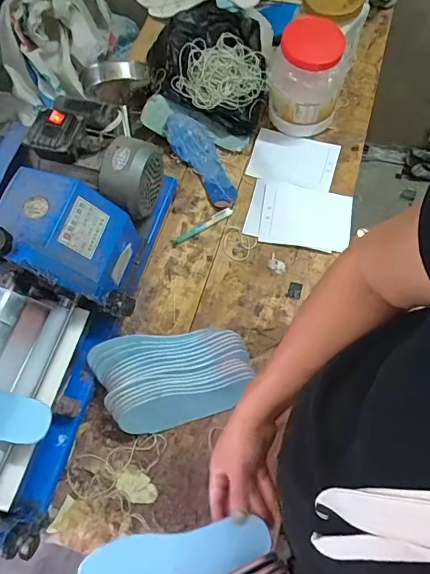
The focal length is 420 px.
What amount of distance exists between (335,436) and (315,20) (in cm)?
76.1

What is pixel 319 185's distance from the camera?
846 millimetres

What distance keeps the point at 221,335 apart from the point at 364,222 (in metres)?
1.167

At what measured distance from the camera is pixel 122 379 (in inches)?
26.31

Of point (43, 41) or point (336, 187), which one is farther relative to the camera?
point (43, 41)

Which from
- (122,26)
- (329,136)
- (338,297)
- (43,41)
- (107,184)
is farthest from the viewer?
(122,26)

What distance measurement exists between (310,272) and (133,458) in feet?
1.478

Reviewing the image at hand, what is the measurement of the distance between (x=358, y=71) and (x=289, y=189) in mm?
358

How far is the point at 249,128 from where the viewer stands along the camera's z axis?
2.898 feet

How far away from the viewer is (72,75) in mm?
1166

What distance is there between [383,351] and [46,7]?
118.9 centimetres

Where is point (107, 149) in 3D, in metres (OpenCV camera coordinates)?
(-0.180, -0.229, 0.699)

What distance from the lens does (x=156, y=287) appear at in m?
0.798

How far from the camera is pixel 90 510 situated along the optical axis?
66.6 cm

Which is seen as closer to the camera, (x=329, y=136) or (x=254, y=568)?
(x=254, y=568)

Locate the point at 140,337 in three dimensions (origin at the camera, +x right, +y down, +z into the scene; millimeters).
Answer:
(-123, 85, 697)

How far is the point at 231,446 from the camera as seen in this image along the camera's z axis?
18.78 inches

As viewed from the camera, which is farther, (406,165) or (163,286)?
(406,165)

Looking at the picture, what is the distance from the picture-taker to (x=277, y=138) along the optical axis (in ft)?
2.944

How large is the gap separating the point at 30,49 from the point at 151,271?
0.752m

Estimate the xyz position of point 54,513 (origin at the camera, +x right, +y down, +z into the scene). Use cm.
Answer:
(-25.2, 35.6, 66.3)

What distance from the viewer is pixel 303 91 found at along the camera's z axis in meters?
0.777

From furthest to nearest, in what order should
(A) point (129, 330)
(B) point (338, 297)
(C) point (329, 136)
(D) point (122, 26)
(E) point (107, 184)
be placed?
1. (D) point (122, 26)
2. (C) point (329, 136)
3. (A) point (129, 330)
4. (E) point (107, 184)
5. (B) point (338, 297)
